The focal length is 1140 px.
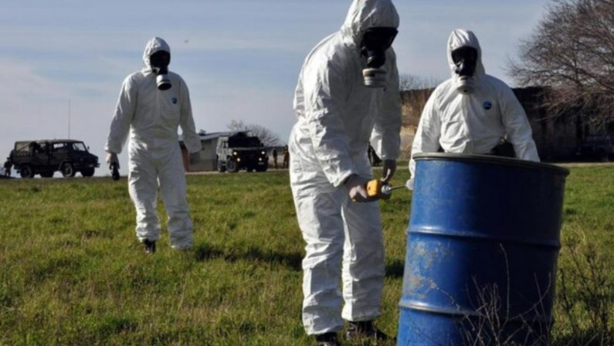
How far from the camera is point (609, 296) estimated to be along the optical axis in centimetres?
688

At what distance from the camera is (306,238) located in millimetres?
5809

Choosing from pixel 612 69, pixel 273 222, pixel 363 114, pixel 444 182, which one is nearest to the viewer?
pixel 444 182

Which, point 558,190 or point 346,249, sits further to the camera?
point 346,249

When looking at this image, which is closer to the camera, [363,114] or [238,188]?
[363,114]

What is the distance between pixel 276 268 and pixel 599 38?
4451 cm

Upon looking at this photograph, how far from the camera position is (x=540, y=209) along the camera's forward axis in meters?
4.91

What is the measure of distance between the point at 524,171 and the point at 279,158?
6178cm

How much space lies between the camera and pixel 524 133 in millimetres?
7918

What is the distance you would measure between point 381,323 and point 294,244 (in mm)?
3802

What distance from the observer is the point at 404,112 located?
6488 cm

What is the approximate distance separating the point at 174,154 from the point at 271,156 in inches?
2448

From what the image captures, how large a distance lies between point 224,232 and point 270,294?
12.9ft

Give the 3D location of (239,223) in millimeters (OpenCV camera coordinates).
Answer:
(-729, 543, 12242)

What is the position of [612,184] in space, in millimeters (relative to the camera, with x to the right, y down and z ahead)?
(5703, 224, 21328)

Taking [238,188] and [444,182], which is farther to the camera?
[238,188]

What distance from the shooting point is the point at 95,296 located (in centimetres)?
746

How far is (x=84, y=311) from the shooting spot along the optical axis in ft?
22.2

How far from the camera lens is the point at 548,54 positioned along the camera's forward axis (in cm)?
5306

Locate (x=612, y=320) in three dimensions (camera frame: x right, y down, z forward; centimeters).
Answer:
(161, 78, 603)

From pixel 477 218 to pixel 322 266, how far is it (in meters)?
1.06

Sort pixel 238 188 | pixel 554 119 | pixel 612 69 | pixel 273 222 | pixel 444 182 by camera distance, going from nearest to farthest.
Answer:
1. pixel 444 182
2. pixel 273 222
3. pixel 238 188
4. pixel 612 69
5. pixel 554 119

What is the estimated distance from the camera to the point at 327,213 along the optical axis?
5711 mm
